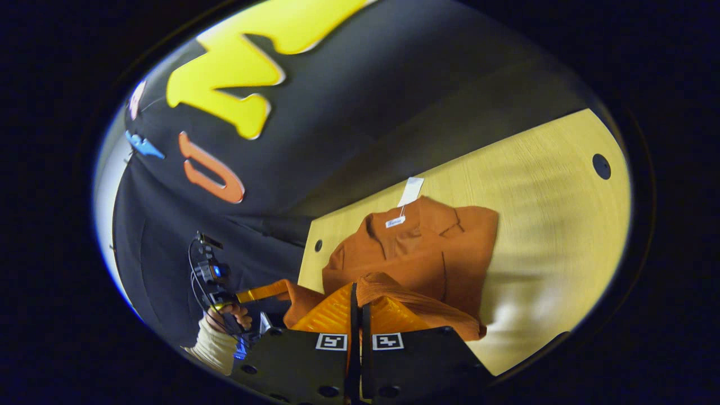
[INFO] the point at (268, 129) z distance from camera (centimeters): 27
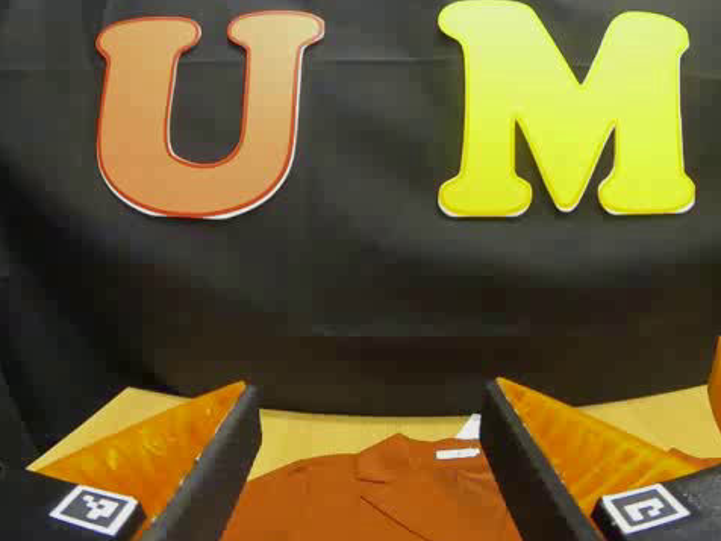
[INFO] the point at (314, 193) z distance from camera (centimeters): 56
